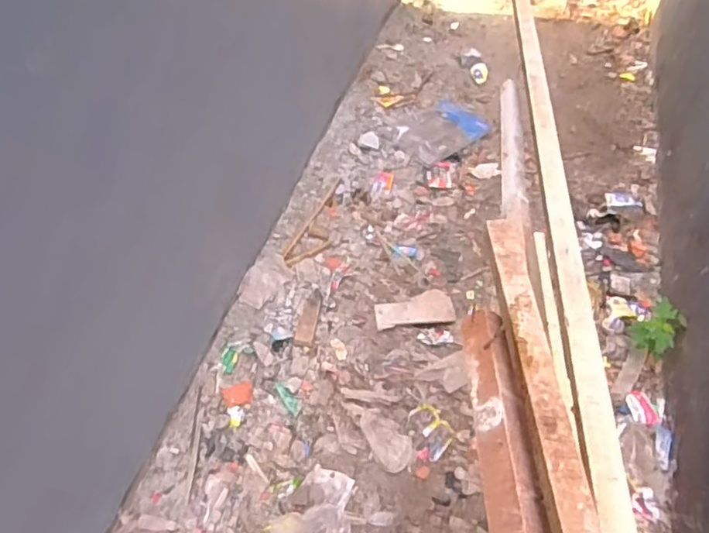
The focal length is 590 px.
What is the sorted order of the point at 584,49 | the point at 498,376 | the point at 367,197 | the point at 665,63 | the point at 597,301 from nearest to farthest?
the point at 498,376 → the point at 597,301 → the point at 367,197 → the point at 665,63 → the point at 584,49

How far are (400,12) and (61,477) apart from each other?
2339mm

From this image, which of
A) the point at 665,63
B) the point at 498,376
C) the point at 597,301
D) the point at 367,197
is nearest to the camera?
the point at 498,376

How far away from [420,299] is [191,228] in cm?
71.7

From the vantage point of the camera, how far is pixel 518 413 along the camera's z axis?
544 millimetres

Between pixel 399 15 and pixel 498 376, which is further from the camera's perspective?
pixel 399 15

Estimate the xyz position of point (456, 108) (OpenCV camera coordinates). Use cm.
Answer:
(39.8, -61.5, 228.6)

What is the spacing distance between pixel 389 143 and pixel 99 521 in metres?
1.480

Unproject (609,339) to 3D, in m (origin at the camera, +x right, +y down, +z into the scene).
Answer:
(0.702, 0.201, 1.610)

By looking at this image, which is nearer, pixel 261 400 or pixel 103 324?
pixel 103 324

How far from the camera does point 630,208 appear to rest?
192.4cm

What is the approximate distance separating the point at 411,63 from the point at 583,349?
6.784 ft

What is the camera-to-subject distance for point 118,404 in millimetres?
1158

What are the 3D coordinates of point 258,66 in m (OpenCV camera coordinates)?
(-0.260, -0.544, 1.590)

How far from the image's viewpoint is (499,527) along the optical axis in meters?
0.495

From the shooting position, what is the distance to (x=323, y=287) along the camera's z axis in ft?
5.605

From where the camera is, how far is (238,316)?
5.304ft

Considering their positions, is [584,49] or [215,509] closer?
[215,509]

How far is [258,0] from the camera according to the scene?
4.841ft

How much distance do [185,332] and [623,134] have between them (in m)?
1.707

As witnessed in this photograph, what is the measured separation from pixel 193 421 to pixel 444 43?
1912 mm

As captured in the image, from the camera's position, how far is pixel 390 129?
2.151 m

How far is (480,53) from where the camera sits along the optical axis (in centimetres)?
250.3
